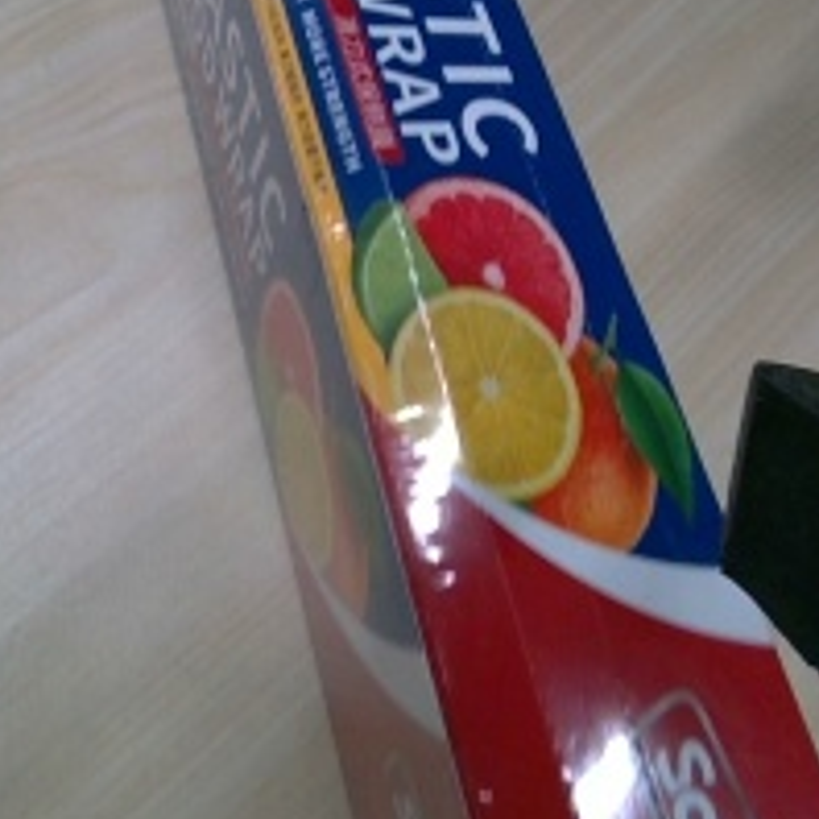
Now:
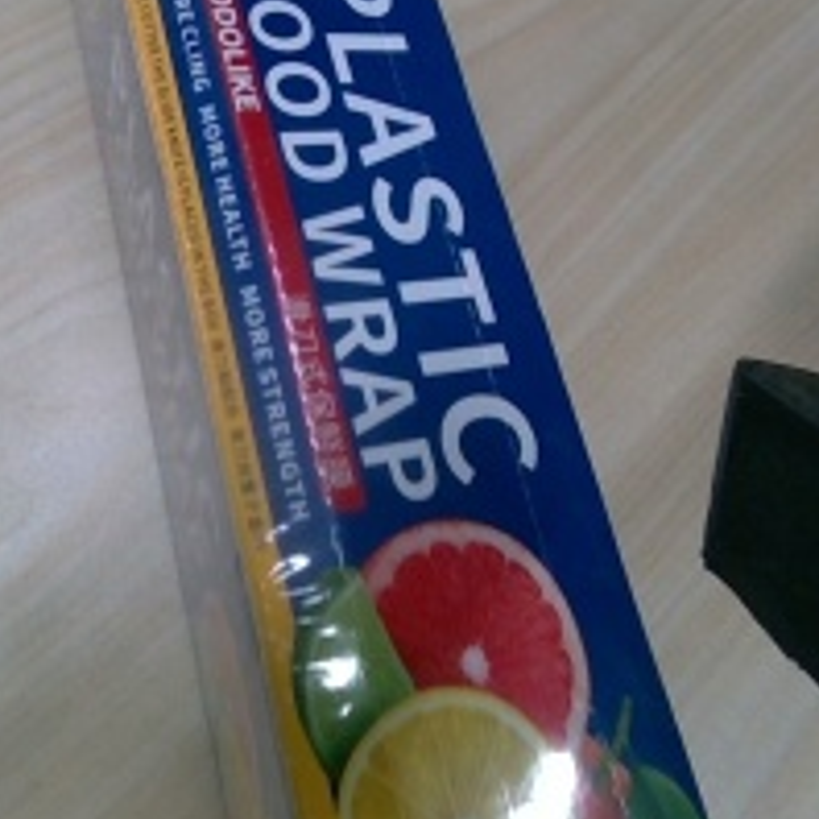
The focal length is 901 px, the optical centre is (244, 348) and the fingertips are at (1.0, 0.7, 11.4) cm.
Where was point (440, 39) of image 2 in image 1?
out of view
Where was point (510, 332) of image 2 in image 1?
[514, 62]
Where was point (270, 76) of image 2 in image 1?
out of view
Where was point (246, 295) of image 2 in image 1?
[305, 18]
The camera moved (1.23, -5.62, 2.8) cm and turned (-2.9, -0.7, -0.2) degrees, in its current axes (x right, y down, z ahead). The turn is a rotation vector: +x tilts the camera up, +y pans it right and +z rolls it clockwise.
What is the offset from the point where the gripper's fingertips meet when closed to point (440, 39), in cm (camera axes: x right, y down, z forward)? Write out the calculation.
Match in image 1: out of view, so can't triangulate
Estimated depth ≈ 14.3 cm
Right of the camera = (x − centre x) × depth / focal length = (440 − 244) × 14.3 / 901 = 3.1 cm
Down from the camera = (y − centre y) × depth / focal length = (39 − 348) × 14.3 / 901 = -4.9 cm
Offset = (right, down, depth) − fingertips = (3.1, -4.9, 14.3) − (1.0, 0.7, 11.4) = (2.1, -5.6, 2.9) cm
Between the fingers? no
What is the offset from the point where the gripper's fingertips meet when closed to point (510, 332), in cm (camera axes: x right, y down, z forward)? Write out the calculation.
Match in image 1: (514, 62)
Lens distortion: small
Corrected for the turn = (514, 62) rotated by (2.9, 0.7, 0.2) degrees = (532, 11)
Parallax in y = 11 − 332 = -321 px
Pixels from centre = 11 − 348 = -337 px
Depth = (focal length × move down − pixels from centre × move ahead) / parallax = (901 × (-5.62) − (-337) × 2.8) / (-321) = (-5063.62 − (-943.6)) / (-321) = -4120.02 / (-321) = 12.8 cm
Right of the camera = (x − centre x) × depth / focal length = (510 − 244) × 12.8 / 901 = 3.8 cm
Down from the camera = (y − centre y) × depth / focal length = (332 − 348) × 12.8 / 901 = -0.2 cm
Offset = (right, down, depth) − fingertips = (3.8, -0.2, 12.8) − (1.0, 0.7, 11.4) = (2.8, -0.9, 1.4) cm
Between the fingers? no
